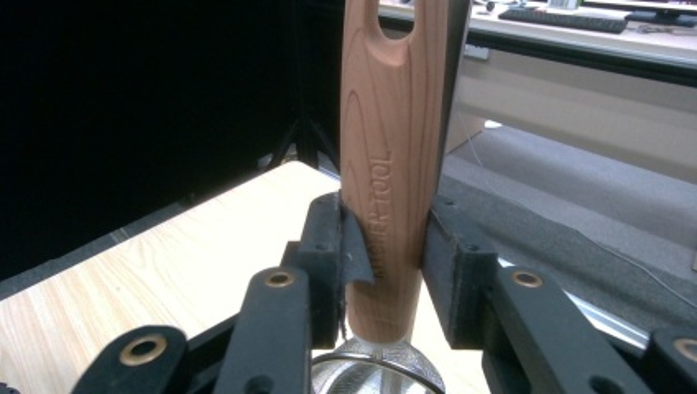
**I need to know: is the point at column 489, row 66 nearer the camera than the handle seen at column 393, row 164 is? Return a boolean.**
False

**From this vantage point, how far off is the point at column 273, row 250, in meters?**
0.540 m

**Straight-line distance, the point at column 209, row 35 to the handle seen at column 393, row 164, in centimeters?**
119.2 cm

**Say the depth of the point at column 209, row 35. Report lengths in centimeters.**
108.4 cm

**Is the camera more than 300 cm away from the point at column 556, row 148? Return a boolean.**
False

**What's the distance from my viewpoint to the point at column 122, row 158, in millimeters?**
999 mm

